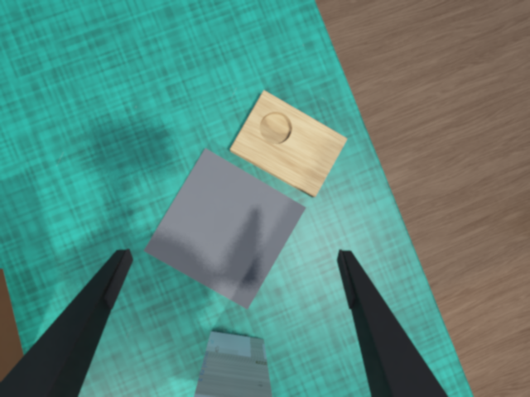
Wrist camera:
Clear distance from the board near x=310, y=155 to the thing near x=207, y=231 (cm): 1 centimeter
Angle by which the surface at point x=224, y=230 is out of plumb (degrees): 90 degrees
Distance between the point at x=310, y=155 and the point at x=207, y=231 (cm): 10 centimeters
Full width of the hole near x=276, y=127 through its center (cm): 3 centimeters
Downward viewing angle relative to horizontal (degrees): 86 degrees
